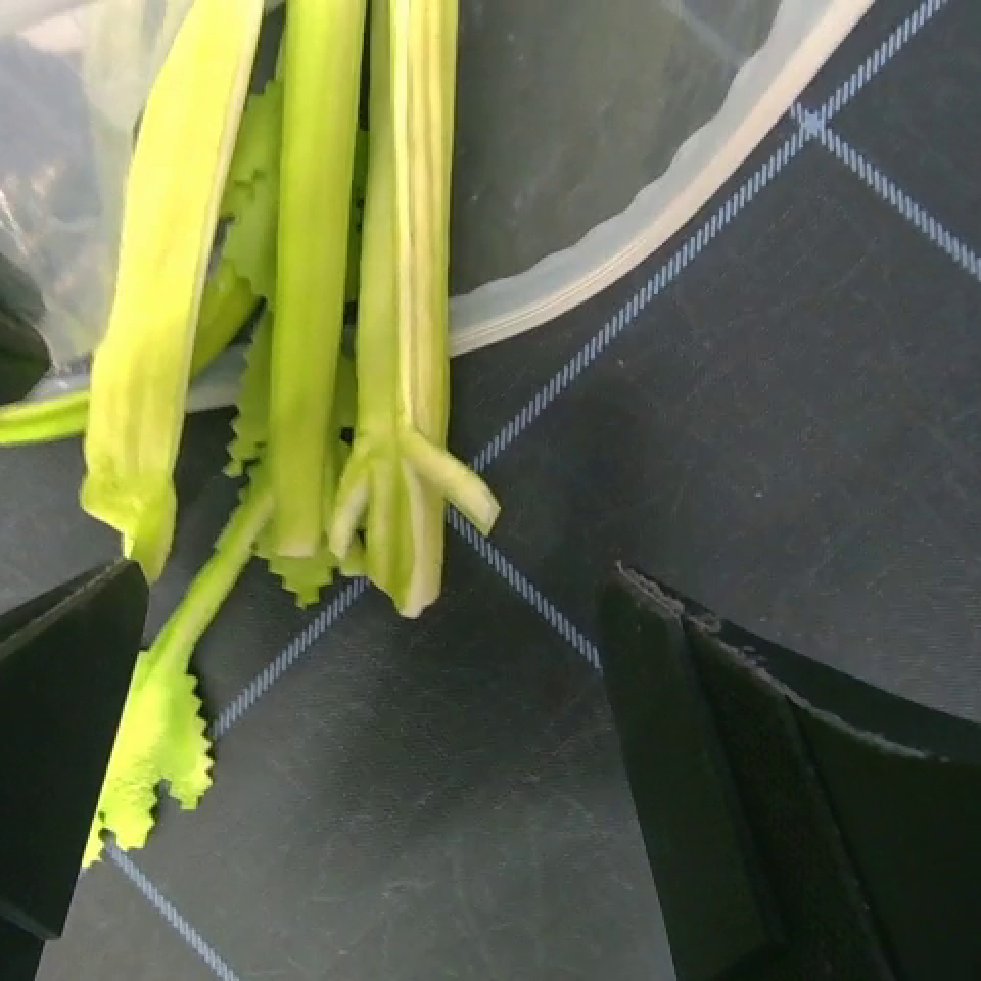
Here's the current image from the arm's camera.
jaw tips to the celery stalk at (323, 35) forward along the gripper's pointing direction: 81 millimeters
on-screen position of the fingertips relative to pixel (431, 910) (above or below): above
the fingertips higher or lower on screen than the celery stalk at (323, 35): lower
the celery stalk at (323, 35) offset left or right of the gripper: 8 millimeters to the left
